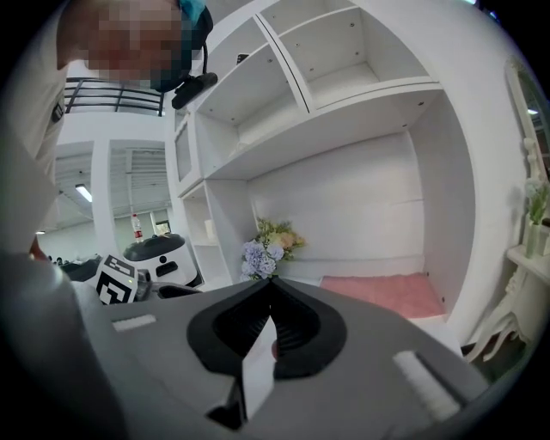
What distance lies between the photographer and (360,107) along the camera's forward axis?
180mm

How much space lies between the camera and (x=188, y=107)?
0.414 m

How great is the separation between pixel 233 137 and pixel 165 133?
1655 millimetres

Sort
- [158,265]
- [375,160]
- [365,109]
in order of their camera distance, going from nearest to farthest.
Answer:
[365,109]
[375,160]
[158,265]

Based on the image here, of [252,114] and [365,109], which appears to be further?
[252,114]

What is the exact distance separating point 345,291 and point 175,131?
106.5cm

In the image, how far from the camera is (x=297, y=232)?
1.812 feet

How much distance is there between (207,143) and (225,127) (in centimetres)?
16.3

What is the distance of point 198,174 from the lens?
432 mm

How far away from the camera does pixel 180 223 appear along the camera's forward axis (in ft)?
4.267

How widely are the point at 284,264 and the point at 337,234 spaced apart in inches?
11.28

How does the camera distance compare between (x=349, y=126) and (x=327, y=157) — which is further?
(x=327, y=157)

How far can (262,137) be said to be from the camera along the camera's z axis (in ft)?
0.914

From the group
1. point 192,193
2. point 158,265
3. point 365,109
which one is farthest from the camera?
point 158,265

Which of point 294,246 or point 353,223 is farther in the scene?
point 294,246

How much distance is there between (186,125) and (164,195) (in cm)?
497.5

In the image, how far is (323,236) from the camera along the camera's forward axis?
495 millimetres

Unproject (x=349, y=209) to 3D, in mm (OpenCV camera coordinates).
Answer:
(268, -27, 426)

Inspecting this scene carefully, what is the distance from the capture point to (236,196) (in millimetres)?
565

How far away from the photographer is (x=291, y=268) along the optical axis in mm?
586

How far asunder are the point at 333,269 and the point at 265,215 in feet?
1.270

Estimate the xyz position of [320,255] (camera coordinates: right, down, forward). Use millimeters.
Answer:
(195, 163, 514)

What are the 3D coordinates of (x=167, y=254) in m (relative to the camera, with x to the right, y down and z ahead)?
(-0.787, 0.279, 0.772)
